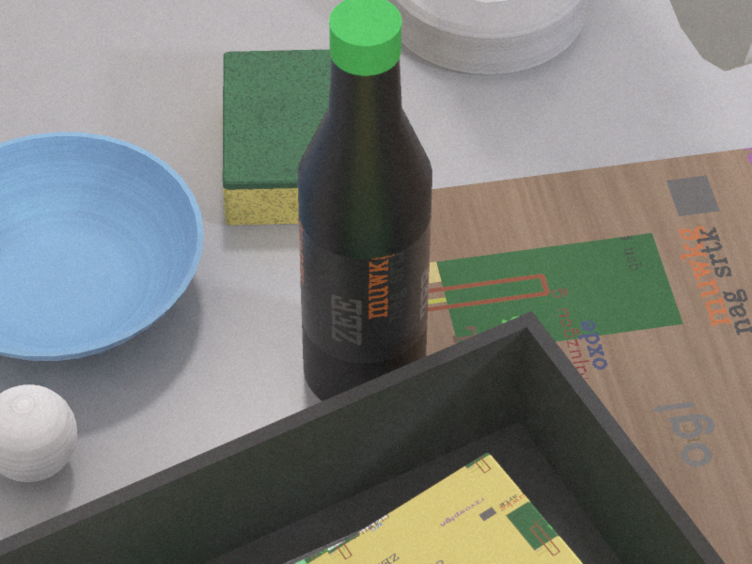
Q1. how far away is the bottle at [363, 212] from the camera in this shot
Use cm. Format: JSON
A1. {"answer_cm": 100}

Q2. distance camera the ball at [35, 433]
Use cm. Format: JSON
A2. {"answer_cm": 106}

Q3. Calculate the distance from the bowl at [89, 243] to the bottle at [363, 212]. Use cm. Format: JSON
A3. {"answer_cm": 22}

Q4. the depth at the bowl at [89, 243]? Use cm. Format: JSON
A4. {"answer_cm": 118}

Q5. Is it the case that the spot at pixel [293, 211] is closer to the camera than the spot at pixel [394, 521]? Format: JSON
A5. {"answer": false}

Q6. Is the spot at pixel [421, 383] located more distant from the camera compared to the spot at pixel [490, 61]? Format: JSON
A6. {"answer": false}

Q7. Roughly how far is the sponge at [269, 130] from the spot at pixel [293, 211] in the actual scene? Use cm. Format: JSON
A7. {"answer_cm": 4}

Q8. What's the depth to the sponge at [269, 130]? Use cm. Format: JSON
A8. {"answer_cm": 119}

